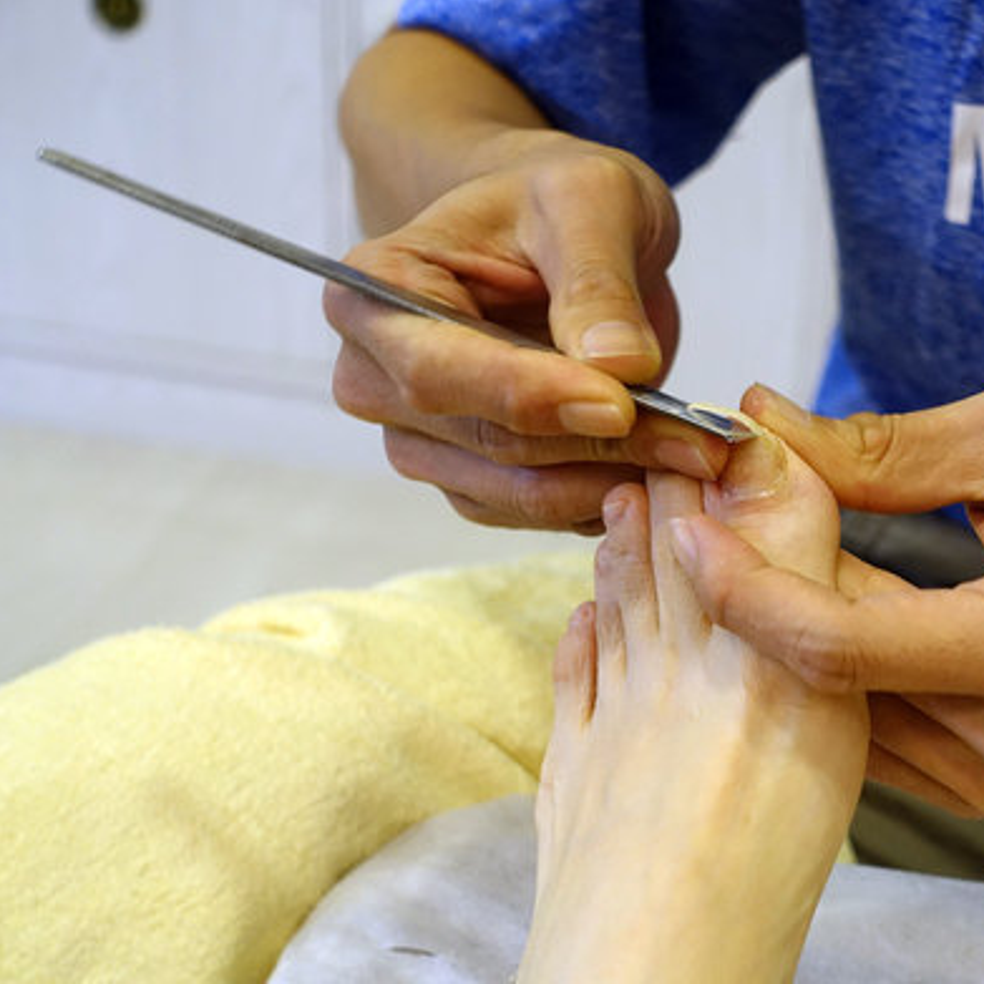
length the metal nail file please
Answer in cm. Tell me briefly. Looks like 16.5 centimetres.
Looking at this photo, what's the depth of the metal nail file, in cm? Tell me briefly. It's 49.1 centimetres away.
